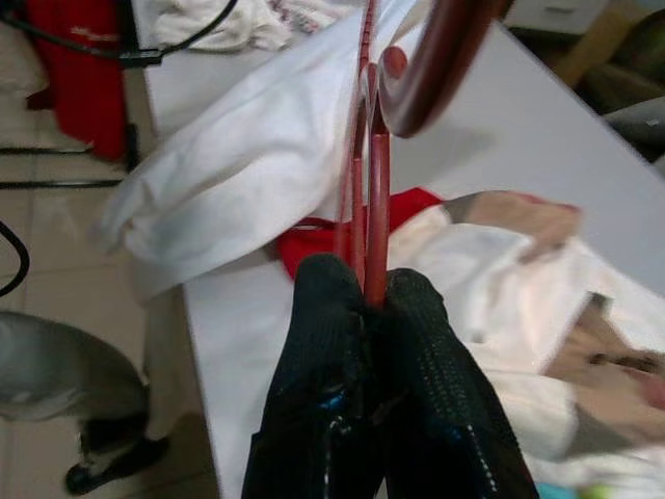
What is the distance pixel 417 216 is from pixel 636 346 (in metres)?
0.162

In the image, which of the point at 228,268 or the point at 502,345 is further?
the point at 228,268

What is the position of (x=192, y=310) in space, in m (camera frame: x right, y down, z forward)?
(-0.098, 0.044, 0.297)

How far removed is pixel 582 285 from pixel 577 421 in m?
0.110

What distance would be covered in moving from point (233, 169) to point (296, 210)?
5.5 cm

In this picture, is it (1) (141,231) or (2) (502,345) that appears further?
(1) (141,231)

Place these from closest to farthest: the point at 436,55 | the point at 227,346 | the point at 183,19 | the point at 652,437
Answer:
the point at 436,55
the point at 652,437
the point at 227,346
the point at 183,19

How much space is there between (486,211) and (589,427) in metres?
0.156

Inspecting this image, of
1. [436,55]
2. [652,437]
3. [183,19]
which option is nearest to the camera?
[436,55]

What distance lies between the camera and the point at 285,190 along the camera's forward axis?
303 mm

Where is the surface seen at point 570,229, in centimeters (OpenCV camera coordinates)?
(17.1, -1.4, 29.7)

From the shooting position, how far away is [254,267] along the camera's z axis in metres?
0.324

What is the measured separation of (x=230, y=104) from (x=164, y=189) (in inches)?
3.19

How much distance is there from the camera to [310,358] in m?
0.063

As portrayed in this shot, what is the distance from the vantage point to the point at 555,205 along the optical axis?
0.306 m

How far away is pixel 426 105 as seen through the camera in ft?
0.219

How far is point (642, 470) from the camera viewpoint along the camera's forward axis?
0.692 feet

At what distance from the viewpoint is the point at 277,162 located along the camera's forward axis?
0.299 m

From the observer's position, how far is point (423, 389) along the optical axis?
6.0 centimetres

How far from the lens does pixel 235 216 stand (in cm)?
30.0

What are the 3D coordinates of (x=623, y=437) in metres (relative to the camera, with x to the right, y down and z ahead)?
(0.145, 0.093, 0.207)

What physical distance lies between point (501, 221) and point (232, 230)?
7.64 inches

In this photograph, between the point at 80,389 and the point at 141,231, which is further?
the point at 80,389
